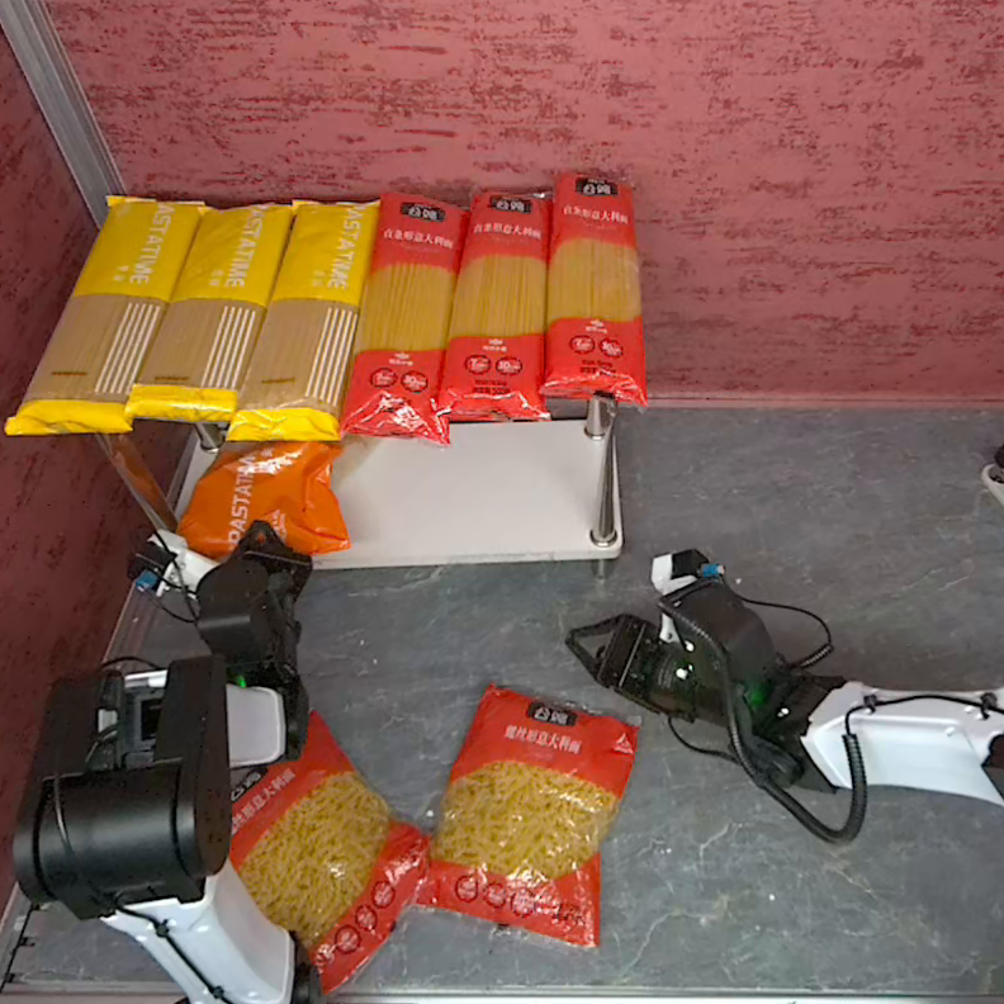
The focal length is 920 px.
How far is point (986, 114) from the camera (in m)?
0.945
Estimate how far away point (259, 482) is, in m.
0.960
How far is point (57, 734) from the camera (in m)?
0.510
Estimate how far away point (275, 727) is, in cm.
70.9
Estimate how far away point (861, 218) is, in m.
1.039
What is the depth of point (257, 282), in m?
0.818
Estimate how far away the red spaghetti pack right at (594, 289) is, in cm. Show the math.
Edges: (547, 289), (640, 289)
True span ≈ 8.4 cm
Span in the image = 640 - 547 = 93 px
Distance = focal length * true span / span in the image = 920 * 8.4 / 93 = 83.1 cm
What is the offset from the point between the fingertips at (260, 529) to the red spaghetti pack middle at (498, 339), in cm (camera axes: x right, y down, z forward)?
26.6, -16.5, -18.6
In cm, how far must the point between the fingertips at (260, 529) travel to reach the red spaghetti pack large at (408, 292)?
31.5
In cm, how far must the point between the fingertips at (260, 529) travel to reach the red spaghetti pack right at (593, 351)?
42.1
